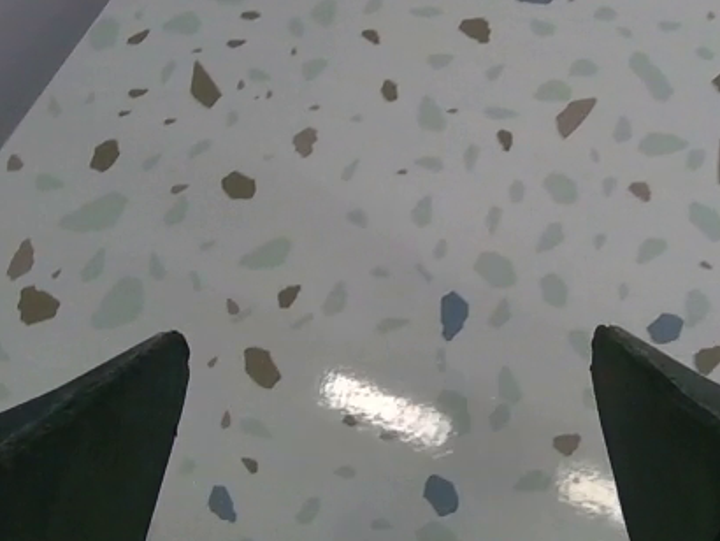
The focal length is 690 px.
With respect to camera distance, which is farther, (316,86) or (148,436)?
(316,86)

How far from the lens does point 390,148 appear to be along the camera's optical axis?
331 millimetres

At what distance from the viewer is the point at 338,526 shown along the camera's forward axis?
26.9cm

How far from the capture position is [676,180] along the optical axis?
0.299 metres

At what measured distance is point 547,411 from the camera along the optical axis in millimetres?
271

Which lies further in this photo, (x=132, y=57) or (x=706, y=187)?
(x=132, y=57)

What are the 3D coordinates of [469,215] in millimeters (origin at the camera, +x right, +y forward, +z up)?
(51, 310, 25)

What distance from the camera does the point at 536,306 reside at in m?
0.288

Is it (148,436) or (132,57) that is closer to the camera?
(148,436)

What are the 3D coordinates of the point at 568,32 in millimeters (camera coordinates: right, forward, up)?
(108, 341, 124)

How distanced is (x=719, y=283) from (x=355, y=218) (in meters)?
0.163

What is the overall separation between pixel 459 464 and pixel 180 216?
0.174 metres

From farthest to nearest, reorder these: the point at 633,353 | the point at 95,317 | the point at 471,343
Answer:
the point at 95,317 > the point at 471,343 > the point at 633,353

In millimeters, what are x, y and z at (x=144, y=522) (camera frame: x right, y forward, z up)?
(-40, 134, -47)

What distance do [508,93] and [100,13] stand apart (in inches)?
9.46

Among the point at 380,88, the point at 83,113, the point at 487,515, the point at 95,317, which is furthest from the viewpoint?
the point at 83,113

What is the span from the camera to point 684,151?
30.3 cm

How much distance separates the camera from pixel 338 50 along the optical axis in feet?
1.183

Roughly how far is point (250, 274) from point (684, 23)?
0.252 m

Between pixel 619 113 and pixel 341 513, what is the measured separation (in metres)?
0.220

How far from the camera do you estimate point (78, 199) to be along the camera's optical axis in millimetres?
351

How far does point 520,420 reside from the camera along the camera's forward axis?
0.271m

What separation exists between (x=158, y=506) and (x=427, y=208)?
0.550 ft
